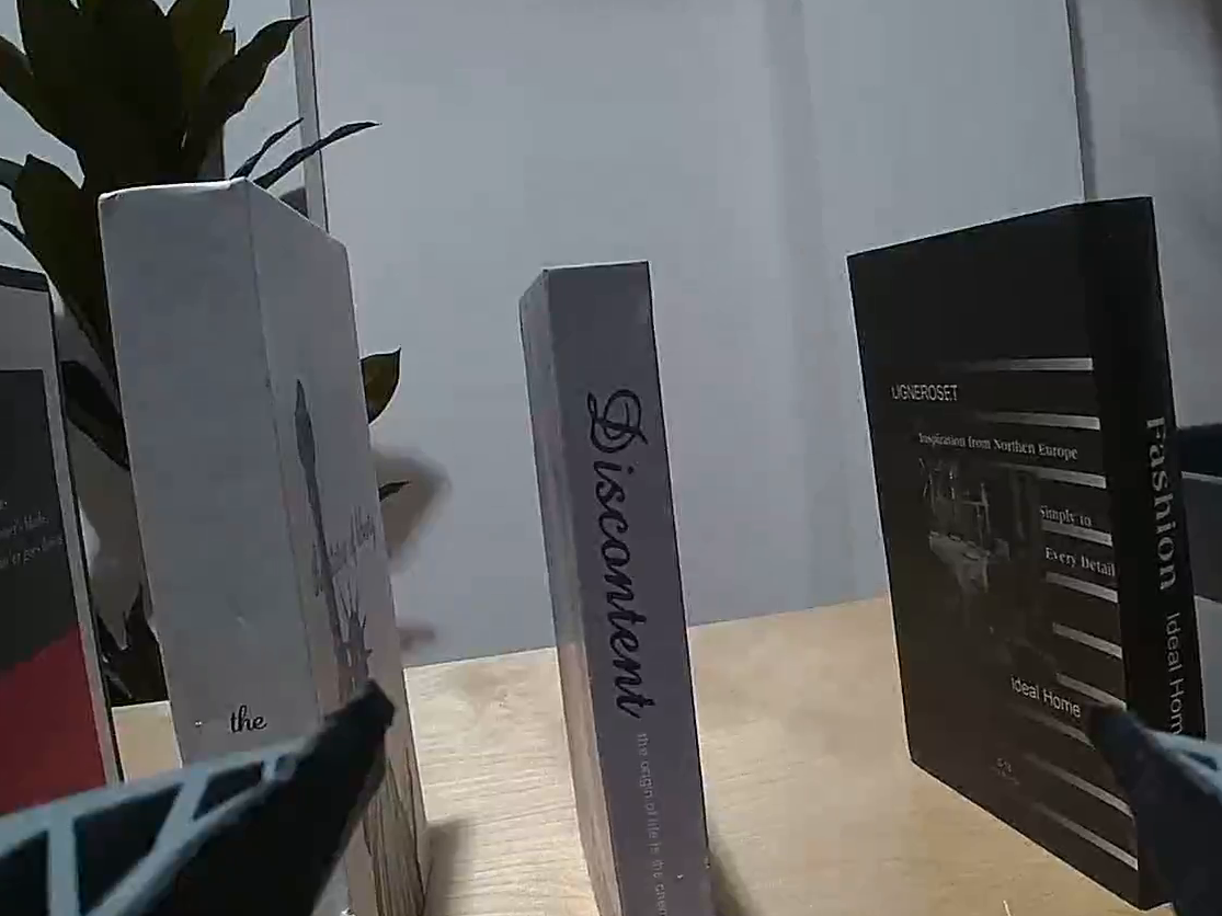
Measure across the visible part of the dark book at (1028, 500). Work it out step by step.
Actual size ~ 24.6 cm
Edge pixels: (998, 223), (1068, 861)
Size in pixels = sqrt((1068 - 998)**2 + (861 - 223)**2) = 642 px
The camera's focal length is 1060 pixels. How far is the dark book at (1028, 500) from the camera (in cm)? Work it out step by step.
Distance from the camera = focal length * actual size / size in pixels = 1060 * 24.6 / 642 = 40.6 cm
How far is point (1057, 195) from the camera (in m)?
1.85
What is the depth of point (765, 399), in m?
1.92
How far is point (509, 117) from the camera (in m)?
1.79
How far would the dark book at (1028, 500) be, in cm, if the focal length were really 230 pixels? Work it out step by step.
Distance from the camera = focal length * actual size / size in pixels = 230 * 24.6 / 642 = 8.8 cm
